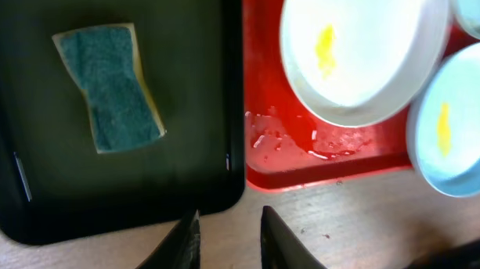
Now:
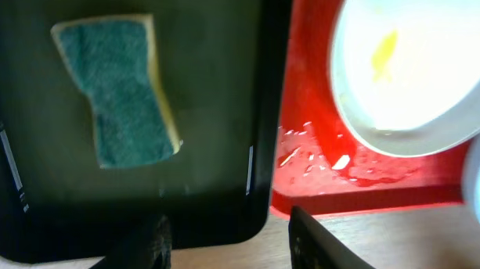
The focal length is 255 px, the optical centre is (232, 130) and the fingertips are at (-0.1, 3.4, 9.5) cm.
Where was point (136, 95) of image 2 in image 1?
[125, 87]
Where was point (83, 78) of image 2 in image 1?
[80, 75]
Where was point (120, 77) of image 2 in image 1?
[111, 72]
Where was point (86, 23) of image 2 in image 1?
[81, 30]
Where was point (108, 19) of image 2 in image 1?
[99, 26]
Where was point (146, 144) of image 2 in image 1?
[136, 128]
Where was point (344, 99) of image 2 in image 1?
[299, 83]
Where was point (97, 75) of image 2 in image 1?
[92, 72]
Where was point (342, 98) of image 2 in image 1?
[296, 82]
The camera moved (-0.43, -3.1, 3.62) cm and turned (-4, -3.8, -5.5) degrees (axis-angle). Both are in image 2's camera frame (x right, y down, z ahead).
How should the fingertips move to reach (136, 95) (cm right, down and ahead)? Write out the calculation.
Same point in image 1: (125, 87)
Lens distortion: small
With the camera's turn undone = (125, 87) rotated by (4, 3.8, 5.5) degrees = (148, 61)
Disparity in y = 61 - 95 = -34 px
Pixels from centre = 61 - 130 = -69 px
Depth = (focal length * move down - pixels from centre * move ahead) / disparity = (255 * (-3.1) - (-69) * 3.62) / (-34) = (-790.5 - (-249.78)) / (-34) = -540.72 / (-34) = 15.9 cm
Right of the camera = (x - centre x) * depth / focal length = (136 - 232) * 15.9 / 255 = -6.0 cm
Down from the camera = (y - centre y) * depth / focal length = (95 - 130) * 15.9 / 255 = -2.2 cm
From the fingertips = (right, down, depth) - fingertips = (-6.0, -2.2, 15.9) - (-0.1, 3.4, 9.5) = (-5.9, -5.6, 6.4) cm
Would the fingertips close on that exact spot? no
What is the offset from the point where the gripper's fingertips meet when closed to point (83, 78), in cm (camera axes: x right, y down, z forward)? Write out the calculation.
Same point in image 1: (80, 75)
Lens distortion: small
With the camera's turn undone = (80, 75) rotated by (4, 3.8, 5.5) degrees = (106, 45)
Disparity in y = 45 - 78 = -33 px
Pixels from centre = 45 - 130 = -85 px
Depth = (focal length * move down - pixels from centre * move ahead) / disparity = (255 * (-3.1) - (-85) * 3.62) / (-33) = (-790.5 - (-307.7)) / (-33) = -482.8 / (-33) = 14.6 cm
Right of the camera: about -8.7 cm
Down from the camera: about -3.0 cm
From the fingertips = (right, down, depth) - fingertips = (-8.7, -3.0, 14.6) - (-0.1, 3.4, 9.5) = (-8.6, -6.4, 5.1) cm
Would the fingertips close on that exact spot? no
